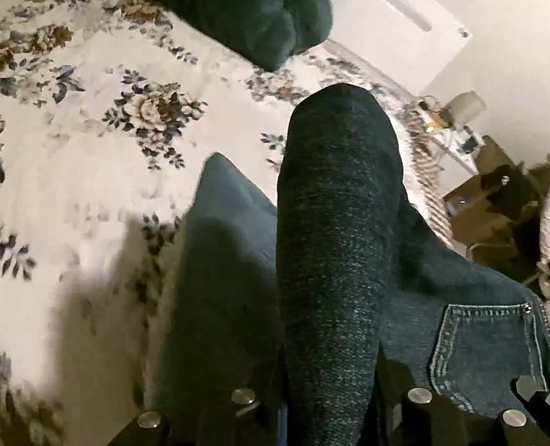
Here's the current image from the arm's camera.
Query: What's the depth of the spot at pixel (449, 128) in this frame? I need it in m.
Result: 1.45
Query: The spot at pixel (78, 321) nearer to the lens than the spot at pixel (464, 60)?
Result: Yes
Query: If I drew a straight line from the spot at pixel (78, 321) to the spot at pixel (178, 172), how long would it be? I need it in m.
Result: 0.27
Query: Camera distance of the spot at pixel (376, 35)? I need it in m.
Result: 1.21
Query: If I'm looking through this camera, how far away is the spot at pixel (452, 51)? I need it in m.
Result: 1.21
Query: I need to know which of the spot at pixel (178, 172) and the spot at pixel (441, 154) is farther from the camera.
Result: spot at pixel (441, 154)
